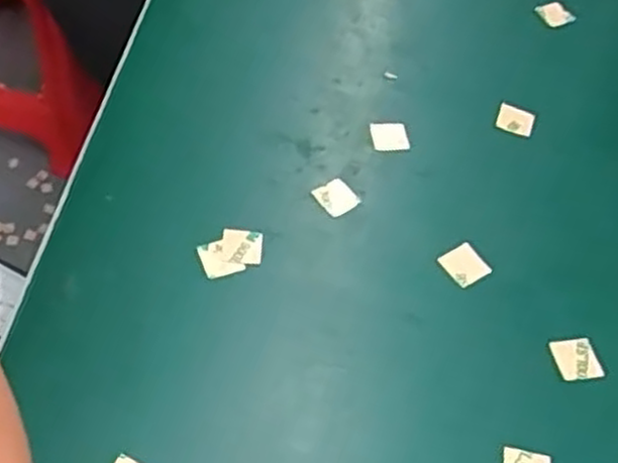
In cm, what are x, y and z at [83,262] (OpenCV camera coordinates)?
(-8.6, 1.2, 29.2)

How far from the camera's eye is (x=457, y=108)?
1.200ft

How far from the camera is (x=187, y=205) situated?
313 mm

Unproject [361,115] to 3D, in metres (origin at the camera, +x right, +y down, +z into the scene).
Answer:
(0.023, -0.052, 0.352)

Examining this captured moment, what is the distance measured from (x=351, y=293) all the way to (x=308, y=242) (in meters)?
0.03

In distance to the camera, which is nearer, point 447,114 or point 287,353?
point 287,353

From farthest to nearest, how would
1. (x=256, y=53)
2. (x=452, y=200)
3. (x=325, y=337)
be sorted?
1. (x=256, y=53)
2. (x=452, y=200)
3. (x=325, y=337)

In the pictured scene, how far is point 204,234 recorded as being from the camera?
305mm

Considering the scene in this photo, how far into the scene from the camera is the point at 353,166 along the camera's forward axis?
334 mm

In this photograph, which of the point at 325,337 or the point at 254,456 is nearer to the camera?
the point at 254,456

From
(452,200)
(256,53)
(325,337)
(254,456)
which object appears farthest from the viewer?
(256,53)

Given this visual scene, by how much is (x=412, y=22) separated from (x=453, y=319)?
16.3 centimetres

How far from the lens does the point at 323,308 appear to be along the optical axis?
0.966 ft

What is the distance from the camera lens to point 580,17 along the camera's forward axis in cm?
41.8

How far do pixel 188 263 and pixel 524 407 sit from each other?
0.13 m

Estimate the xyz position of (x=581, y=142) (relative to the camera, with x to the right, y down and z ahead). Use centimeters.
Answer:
(12.2, -4.0, 36.7)

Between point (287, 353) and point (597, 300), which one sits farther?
point (597, 300)

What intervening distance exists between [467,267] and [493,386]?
4.8 cm

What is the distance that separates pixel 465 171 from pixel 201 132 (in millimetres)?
113

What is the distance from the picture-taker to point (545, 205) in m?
0.34

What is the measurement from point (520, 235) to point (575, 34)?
0.14 meters

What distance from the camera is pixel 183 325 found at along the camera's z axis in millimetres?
283

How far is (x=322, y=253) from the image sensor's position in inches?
12.15
